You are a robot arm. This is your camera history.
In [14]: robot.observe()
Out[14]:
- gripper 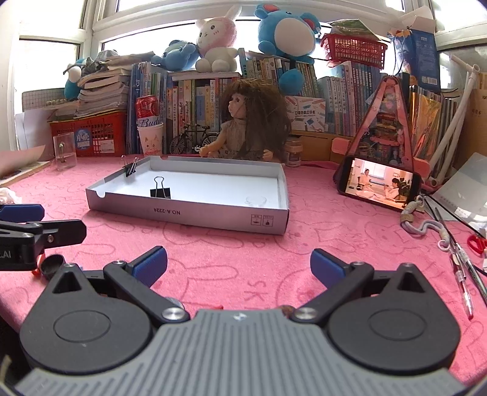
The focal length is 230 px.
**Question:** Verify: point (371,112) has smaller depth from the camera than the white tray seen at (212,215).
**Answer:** No

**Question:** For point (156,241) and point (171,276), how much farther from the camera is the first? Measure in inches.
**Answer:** 1.9 inches

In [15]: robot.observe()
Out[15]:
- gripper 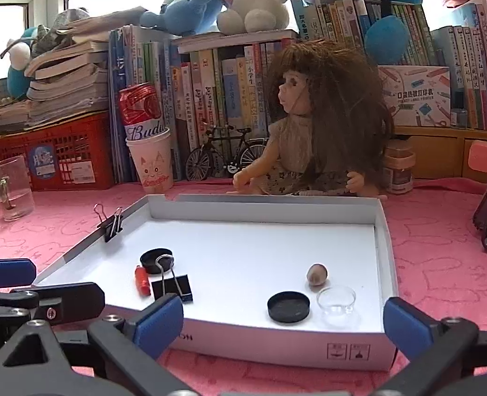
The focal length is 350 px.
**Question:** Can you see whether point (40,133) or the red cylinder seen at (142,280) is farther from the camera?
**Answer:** Point (40,133)

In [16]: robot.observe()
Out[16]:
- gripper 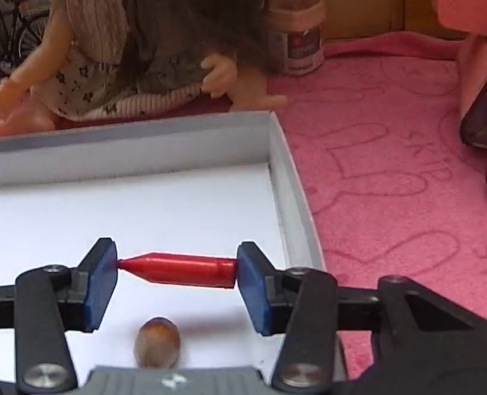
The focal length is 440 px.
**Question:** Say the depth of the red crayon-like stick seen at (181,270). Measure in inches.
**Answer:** 5.4 inches

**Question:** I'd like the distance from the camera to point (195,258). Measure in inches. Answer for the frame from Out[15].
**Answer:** 14.2 inches

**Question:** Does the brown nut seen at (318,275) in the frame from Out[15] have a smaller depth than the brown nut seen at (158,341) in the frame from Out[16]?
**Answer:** No

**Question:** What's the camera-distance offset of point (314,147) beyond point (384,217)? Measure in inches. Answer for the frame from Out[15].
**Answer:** 4.9 inches

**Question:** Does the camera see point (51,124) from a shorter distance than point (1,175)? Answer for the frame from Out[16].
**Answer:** No

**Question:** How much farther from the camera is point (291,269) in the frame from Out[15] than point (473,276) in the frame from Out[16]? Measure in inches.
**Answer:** 5.5 inches

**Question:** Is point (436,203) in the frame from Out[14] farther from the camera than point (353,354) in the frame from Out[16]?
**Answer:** Yes

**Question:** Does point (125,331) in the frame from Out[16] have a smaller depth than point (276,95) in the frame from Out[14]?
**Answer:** Yes

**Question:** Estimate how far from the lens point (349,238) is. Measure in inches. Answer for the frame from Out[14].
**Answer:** 10.7 inches

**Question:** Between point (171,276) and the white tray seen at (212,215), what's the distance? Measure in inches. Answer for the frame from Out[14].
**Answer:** 3.8 inches

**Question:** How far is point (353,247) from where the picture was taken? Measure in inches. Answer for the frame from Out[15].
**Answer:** 13.8 inches

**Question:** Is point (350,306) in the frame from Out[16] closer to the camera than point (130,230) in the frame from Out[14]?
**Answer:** Yes

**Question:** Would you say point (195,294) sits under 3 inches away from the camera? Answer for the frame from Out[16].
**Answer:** No

